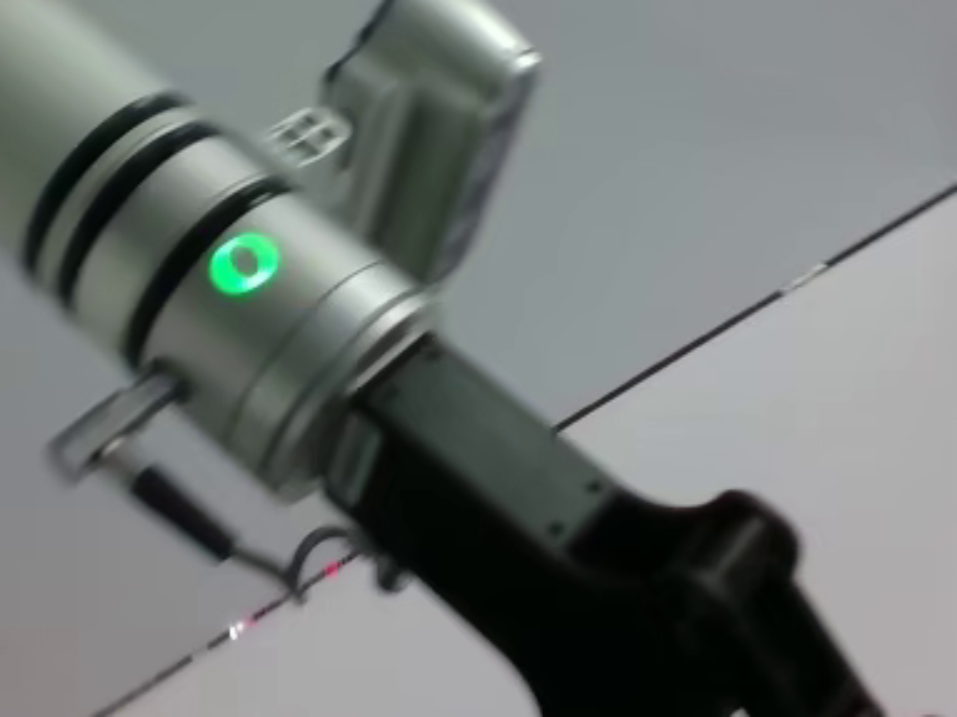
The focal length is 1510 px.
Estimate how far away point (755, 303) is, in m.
0.94
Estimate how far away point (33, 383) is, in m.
0.69
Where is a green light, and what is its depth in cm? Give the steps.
Pixel: (248, 261)
Edges: (219, 289), (268, 239)
Apparent span = √((268 - 219)² + (289 - 239)²) = 70 px
Real span ≈ 1.1 cm
Distance from the camera = focal length × real span / apparent span = 1510 × 1.1 / 70 = 23.7 cm
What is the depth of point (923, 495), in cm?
79.9
